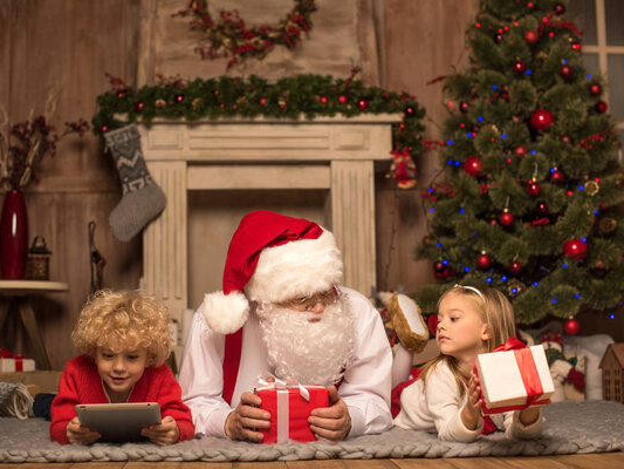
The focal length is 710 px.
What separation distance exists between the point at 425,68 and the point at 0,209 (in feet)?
9.98

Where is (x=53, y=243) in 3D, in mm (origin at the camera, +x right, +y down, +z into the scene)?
(-1710, 58, 4685)

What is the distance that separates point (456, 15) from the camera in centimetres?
508

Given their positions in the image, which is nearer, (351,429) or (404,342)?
(351,429)

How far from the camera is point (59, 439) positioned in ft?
6.45

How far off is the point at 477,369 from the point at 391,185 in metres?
3.27

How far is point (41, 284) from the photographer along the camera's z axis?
13.0 ft

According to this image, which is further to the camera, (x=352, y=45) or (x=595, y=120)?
(x=352, y=45)

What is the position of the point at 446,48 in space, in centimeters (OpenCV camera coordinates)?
(95, -131, 504)

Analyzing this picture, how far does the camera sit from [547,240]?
382 cm

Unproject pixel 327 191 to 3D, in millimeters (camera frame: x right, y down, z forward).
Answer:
(97, -273, 4557)

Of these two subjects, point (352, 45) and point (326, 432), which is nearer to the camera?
point (326, 432)

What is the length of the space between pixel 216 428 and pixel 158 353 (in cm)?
27

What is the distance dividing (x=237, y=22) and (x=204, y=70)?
0.40 meters

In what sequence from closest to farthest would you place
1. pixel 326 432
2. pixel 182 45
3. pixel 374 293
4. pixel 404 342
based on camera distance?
pixel 326 432, pixel 404 342, pixel 374 293, pixel 182 45

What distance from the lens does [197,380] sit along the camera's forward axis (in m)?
2.12

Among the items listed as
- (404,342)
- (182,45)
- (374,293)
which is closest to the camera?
(404,342)

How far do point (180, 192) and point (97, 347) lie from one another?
2312 millimetres

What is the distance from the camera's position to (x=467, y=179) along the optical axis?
3.96 m

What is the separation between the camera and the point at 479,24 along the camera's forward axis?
426cm

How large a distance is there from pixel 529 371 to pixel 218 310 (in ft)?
2.79

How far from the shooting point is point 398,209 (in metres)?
4.91

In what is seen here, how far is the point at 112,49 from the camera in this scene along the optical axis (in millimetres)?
4819
